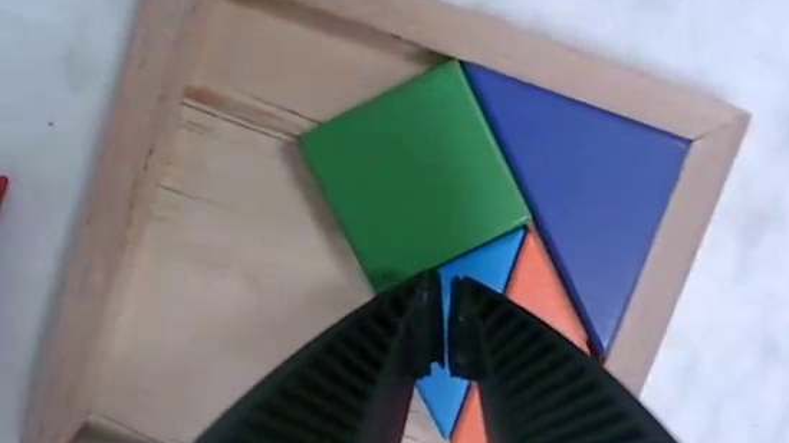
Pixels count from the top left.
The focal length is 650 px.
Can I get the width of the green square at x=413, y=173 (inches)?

1.3 inches.

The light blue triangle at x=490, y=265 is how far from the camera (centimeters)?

12.8 centimeters.

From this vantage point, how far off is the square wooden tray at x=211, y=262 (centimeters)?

13.5 centimeters.

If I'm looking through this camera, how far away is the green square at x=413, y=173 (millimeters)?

126 millimeters.

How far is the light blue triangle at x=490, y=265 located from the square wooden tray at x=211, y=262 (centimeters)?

5.8 centimeters.

